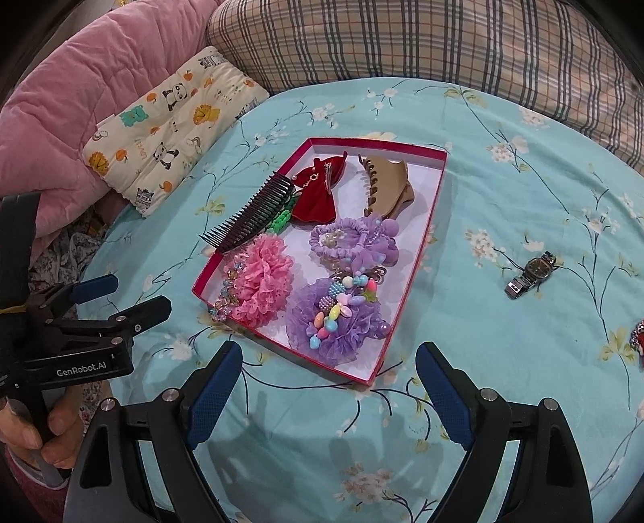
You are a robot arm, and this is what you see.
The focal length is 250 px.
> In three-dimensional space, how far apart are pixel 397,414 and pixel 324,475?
7.3 centimeters
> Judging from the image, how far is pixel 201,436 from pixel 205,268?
21.4 centimeters
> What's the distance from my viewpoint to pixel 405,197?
24.7 centimeters
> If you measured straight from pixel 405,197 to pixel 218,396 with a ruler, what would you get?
24.6 centimeters
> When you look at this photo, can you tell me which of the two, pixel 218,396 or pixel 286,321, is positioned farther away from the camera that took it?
Pixel 286,321
